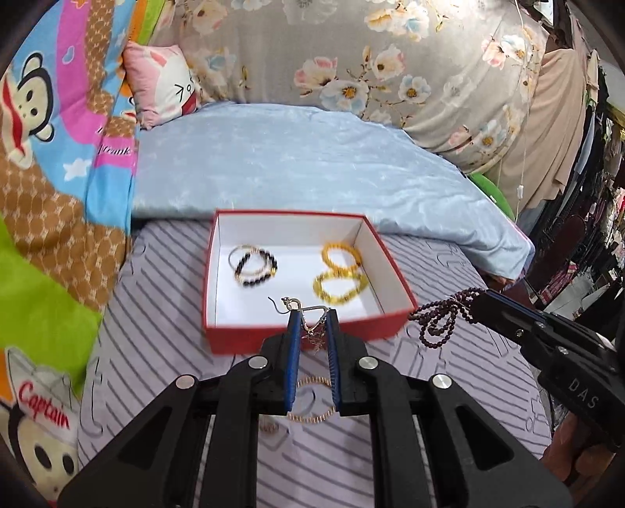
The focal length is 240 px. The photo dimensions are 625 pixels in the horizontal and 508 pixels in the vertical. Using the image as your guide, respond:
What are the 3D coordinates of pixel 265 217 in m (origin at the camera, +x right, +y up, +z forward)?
(-0.067, 0.051, 0.333)

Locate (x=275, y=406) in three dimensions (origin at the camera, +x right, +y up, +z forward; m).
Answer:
(-0.012, -0.048, 0.065)

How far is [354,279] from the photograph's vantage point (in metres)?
0.35

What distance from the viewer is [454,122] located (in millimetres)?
934

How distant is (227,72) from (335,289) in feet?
3.30

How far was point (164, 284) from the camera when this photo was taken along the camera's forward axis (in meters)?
0.27

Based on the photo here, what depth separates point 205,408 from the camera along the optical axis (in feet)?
0.20

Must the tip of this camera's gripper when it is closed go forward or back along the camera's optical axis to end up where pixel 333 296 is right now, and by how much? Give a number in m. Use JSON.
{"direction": "forward", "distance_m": 0.187}

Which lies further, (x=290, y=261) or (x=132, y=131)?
(x=132, y=131)

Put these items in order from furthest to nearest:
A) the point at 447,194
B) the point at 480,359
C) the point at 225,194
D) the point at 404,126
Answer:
1. the point at 404,126
2. the point at 447,194
3. the point at 225,194
4. the point at 480,359

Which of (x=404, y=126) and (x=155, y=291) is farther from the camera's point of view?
(x=404, y=126)

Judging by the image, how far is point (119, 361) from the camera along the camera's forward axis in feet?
0.59

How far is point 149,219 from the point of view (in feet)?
1.15

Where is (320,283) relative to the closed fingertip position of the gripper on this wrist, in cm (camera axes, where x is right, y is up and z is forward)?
(1.1, -0.6, 19.8)

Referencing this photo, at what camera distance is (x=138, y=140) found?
49.6cm

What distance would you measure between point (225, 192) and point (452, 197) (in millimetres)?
651

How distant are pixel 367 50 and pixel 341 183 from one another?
0.77 meters

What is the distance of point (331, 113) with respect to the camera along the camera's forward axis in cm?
95.6

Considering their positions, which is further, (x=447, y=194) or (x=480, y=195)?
(x=480, y=195)

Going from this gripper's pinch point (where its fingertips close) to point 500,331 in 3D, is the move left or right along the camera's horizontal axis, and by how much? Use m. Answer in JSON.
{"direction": "right", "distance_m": 0.106}

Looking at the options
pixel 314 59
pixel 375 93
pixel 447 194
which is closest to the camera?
pixel 447 194

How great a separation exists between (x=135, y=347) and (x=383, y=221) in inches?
17.29

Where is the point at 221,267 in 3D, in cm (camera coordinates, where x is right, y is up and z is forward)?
(-12.7, -1.8, 31.8)

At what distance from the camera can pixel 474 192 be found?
2.708 ft

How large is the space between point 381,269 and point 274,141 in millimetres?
493

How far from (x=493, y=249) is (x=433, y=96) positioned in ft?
2.81

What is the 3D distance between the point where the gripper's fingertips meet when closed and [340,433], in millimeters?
162
